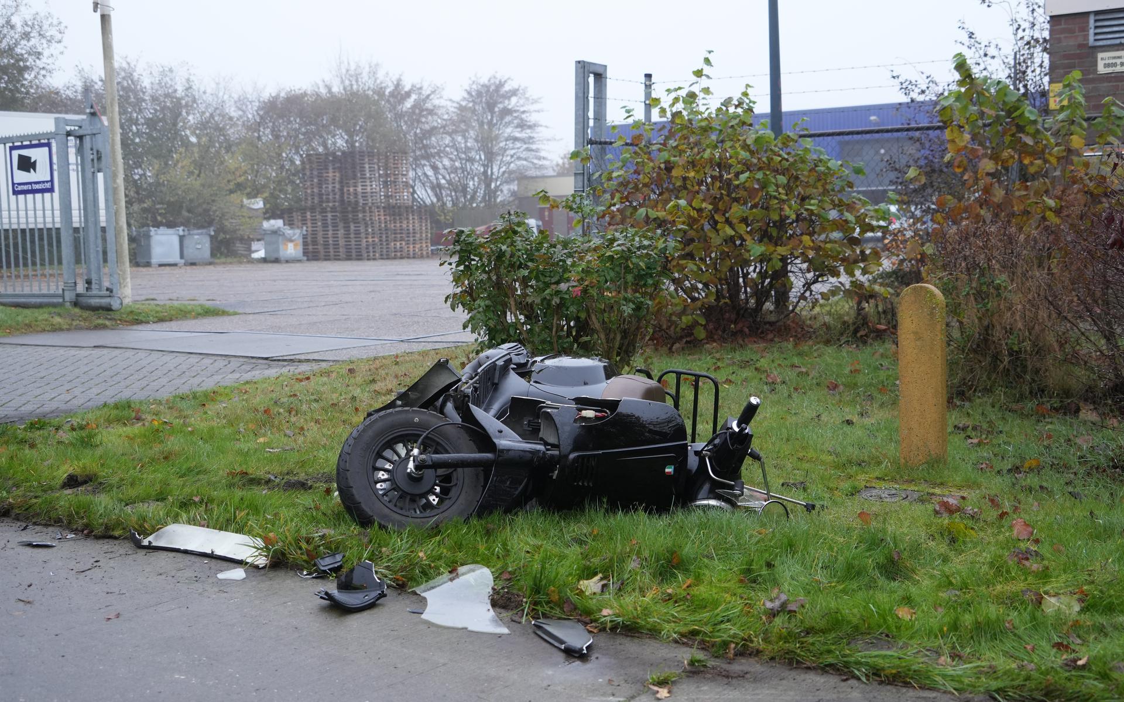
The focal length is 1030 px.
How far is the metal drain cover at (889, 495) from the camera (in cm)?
535.5
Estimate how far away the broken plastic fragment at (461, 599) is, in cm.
385.9
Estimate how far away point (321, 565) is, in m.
4.156
